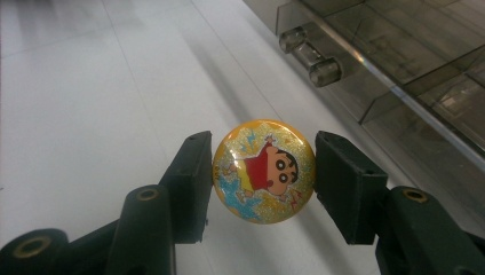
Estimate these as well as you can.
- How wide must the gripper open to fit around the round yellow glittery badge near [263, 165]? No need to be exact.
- About 4 centimetres
